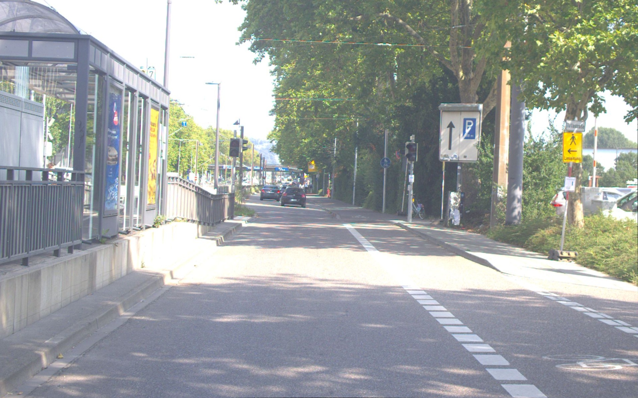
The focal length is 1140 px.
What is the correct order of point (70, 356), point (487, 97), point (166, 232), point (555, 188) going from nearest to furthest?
point (70, 356), point (166, 232), point (555, 188), point (487, 97)

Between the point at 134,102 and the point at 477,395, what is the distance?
9.67 m

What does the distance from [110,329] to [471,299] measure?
5.11m

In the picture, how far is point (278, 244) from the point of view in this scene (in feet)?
84.5

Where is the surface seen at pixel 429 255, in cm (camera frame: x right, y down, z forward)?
(226, 121, 2281)

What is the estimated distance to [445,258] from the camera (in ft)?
71.6

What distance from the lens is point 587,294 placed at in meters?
15.7

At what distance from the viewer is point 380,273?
60.3ft

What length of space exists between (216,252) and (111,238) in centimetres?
774

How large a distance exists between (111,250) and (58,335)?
4530mm

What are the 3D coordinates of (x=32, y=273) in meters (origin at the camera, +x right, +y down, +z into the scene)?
(-2.57, 0.71, 10.29)

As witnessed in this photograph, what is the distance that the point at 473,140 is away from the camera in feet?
129

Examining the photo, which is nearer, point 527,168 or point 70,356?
point 70,356

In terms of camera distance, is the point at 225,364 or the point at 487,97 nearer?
the point at 225,364

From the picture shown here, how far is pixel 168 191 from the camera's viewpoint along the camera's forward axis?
68.7 feet

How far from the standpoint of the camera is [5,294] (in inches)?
371

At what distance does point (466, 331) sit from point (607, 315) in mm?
2522

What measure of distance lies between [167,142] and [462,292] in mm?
7236

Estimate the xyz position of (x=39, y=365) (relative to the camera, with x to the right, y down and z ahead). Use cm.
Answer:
(-210, 128, 860)

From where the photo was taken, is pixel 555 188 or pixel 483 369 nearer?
pixel 483 369

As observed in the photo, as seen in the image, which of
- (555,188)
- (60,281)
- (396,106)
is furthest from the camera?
(396,106)

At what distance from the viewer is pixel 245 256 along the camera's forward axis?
858 inches

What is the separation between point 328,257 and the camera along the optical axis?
21.9 metres
